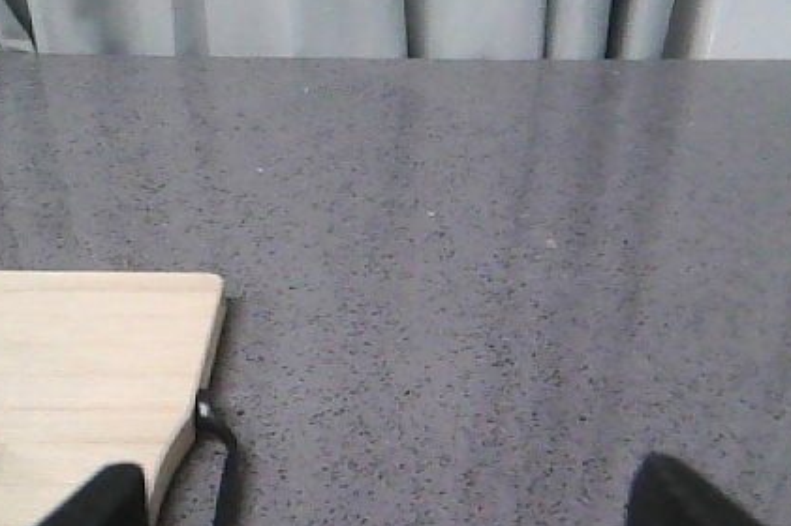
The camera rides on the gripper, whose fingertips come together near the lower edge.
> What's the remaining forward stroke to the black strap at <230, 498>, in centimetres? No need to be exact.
20cm
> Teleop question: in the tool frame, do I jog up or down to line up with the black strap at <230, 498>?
down
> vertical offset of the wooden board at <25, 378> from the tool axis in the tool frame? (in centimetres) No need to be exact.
down: 11cm
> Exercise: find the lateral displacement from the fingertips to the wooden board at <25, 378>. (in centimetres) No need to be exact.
left: 16cm
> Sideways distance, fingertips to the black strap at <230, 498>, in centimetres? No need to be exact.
left: 6cm
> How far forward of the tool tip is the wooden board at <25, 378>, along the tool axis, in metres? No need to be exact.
0.25m
